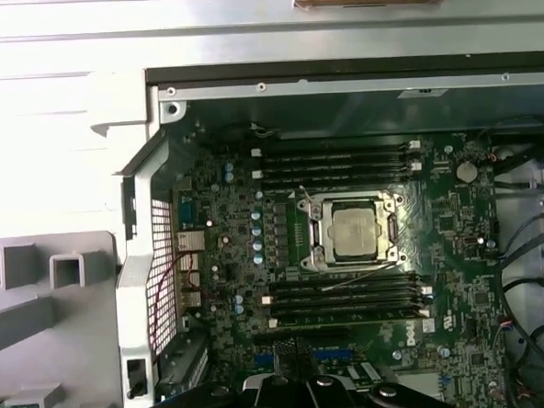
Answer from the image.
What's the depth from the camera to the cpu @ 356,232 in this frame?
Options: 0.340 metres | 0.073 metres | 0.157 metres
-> 0.340 metres
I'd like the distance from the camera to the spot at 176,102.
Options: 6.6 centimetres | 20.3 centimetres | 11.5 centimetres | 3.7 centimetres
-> 20.3 centimetres
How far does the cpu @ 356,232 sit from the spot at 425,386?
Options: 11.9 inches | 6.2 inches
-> 6.2 inches
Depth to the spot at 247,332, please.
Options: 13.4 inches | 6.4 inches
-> 13.4 inches
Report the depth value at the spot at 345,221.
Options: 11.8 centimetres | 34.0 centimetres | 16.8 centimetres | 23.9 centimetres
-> 34.0 centimetres
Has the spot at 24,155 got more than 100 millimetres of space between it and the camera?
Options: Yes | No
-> Yes
